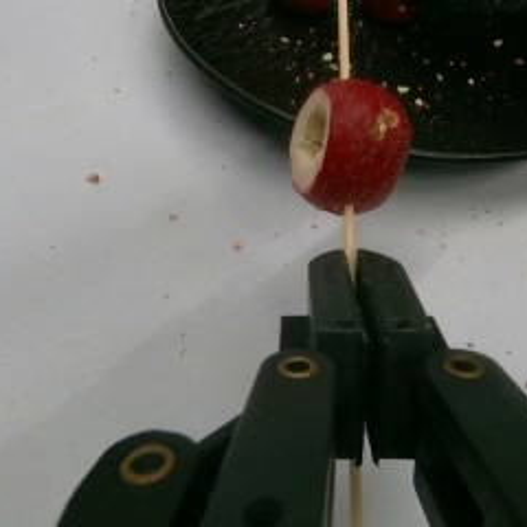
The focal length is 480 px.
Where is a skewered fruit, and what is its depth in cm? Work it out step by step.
Position in the image: (352, 143)
Edges: (318, 207), (379, 86)
Apparent size = √((379 − 318)² + (207 − 86)²) = 136 px
Real size ≈ 2.6 cm
Distance = focal length × real size / apparent size = 480 × 2.6 / 136 = 9.2 cm
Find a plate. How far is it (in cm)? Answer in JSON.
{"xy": [514, 88], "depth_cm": 20.0}
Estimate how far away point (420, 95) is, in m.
0.192
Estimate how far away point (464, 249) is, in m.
0.163
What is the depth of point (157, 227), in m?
0.155
